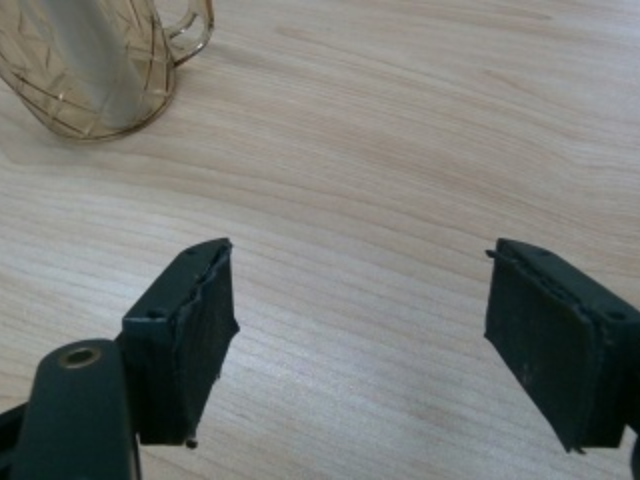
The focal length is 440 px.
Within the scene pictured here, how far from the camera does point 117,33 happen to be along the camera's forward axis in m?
0.174

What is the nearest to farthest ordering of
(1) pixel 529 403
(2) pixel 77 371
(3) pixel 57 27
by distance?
1. (2) pixel 77 371
2. (1) pixel 529 403
3. (3) pixel 57 27

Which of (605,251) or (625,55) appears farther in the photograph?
(625,55)

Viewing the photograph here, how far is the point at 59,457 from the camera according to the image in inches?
1.93

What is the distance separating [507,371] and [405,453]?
0.043m

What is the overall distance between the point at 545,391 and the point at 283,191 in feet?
0.423

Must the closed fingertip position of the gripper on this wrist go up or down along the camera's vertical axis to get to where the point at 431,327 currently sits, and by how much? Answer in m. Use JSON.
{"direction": "down", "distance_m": 0.024}

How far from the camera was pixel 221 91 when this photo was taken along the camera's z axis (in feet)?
0.720

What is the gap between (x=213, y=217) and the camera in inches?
7.08

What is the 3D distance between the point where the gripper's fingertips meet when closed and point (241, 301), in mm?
63

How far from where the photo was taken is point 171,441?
7.2 centimetres

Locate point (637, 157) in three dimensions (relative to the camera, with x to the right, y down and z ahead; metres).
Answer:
(0.136, -0.036, 0.184)

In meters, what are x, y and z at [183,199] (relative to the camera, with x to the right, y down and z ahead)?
(-0.058, -0.018, 0.186)

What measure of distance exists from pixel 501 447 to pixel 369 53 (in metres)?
0.191

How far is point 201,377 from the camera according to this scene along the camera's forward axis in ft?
0.261

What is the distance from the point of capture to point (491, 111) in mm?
202

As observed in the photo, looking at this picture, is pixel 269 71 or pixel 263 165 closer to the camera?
pixel 263 165

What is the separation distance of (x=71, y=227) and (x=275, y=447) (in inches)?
4.84

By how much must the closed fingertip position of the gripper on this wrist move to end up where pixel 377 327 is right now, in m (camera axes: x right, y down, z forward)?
(0.010, 0.024, 0.040)

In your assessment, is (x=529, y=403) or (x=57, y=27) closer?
(x=529, y=403)

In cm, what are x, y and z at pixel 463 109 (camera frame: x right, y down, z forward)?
(6.7, -6.2, 20.4)

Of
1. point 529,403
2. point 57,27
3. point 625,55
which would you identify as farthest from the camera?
point 625,55

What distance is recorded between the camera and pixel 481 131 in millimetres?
196

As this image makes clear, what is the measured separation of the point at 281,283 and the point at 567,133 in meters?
0.144

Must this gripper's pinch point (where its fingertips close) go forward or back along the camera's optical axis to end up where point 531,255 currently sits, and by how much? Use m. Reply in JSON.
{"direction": "back", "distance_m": 0.024}

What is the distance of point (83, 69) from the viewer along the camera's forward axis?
0.176m

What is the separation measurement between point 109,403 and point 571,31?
272mm
